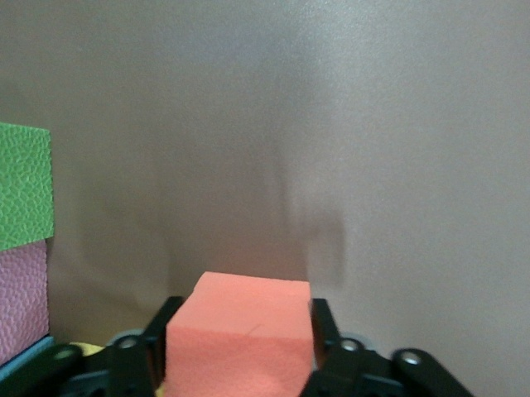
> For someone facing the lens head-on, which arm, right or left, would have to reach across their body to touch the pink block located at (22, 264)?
left
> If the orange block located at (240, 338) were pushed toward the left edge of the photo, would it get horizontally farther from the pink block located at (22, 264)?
no
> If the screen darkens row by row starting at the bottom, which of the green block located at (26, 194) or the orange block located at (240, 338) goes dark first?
the orange block
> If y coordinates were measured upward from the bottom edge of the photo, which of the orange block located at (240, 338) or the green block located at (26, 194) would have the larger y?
the green block
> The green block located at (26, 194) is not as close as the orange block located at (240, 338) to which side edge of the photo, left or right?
right
